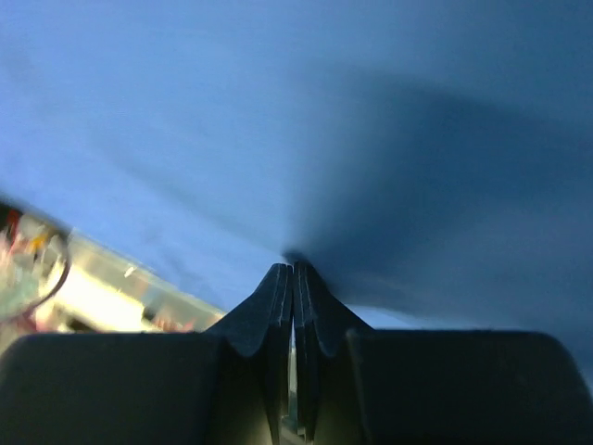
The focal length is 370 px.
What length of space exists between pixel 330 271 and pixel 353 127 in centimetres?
7.2

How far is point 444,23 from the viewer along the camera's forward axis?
51 mm

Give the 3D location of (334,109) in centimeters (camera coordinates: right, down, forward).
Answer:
(0.8, -2.1, 6.9)

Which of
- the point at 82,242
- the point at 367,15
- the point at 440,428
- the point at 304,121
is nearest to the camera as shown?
the point at 440,428

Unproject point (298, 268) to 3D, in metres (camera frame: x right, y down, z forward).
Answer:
(0.002, 0.017, 0.131)

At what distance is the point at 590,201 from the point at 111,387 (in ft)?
0.256

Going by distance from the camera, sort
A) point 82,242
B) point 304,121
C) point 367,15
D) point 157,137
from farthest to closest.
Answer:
1. point 82,242
2. point 157,137
3. point 304,121
4. point 367,15

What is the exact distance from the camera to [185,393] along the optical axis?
30 millimetres

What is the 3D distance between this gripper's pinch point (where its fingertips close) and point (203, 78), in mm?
89

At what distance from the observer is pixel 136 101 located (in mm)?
96

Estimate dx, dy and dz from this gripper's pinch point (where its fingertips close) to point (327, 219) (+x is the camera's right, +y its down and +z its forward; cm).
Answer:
(1.2, -1.9, -4.5)

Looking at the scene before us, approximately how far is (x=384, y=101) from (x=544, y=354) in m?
0.047

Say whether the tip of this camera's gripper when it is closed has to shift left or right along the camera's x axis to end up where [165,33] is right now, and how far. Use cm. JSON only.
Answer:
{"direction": "left", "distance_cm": 2.3}

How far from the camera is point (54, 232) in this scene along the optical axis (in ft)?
1.320

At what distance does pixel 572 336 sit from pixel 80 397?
11.8 cm

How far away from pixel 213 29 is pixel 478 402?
0.069 m

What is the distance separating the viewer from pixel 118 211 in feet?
0.652

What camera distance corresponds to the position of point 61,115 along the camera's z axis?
0.128 meters

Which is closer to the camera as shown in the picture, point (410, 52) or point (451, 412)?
point (451, 412)

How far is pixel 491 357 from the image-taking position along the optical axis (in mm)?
32

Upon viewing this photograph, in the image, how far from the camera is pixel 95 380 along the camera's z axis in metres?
0.030

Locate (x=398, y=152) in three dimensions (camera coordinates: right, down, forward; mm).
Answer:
(20, -13, 71)

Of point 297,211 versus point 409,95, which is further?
point 297,211

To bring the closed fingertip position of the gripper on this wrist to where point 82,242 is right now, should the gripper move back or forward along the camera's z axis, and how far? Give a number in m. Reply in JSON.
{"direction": "forward", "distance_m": 0.236}

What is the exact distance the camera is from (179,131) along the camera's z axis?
9.8 cm

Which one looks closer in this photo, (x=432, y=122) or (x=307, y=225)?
(x=432, y=122)
